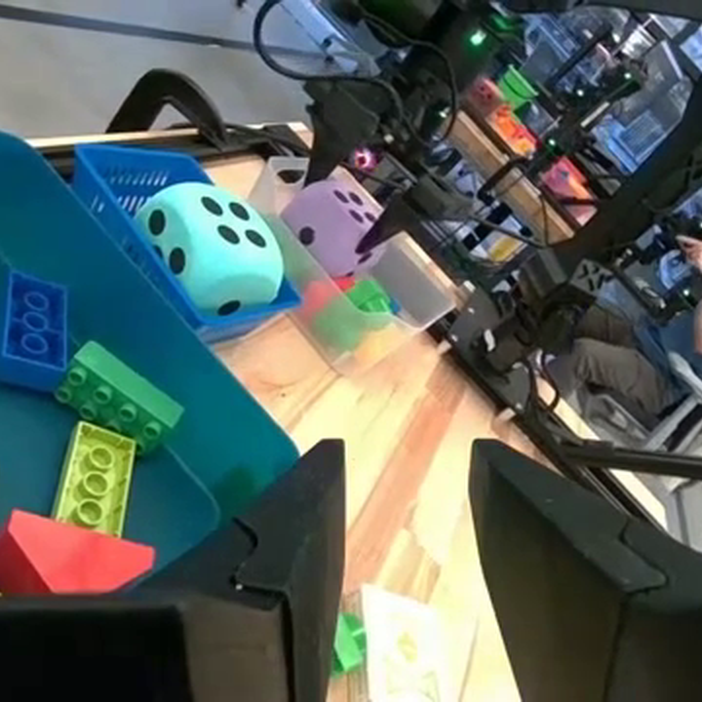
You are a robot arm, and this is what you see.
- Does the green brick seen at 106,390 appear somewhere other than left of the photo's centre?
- No
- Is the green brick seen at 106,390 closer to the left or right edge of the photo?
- Left
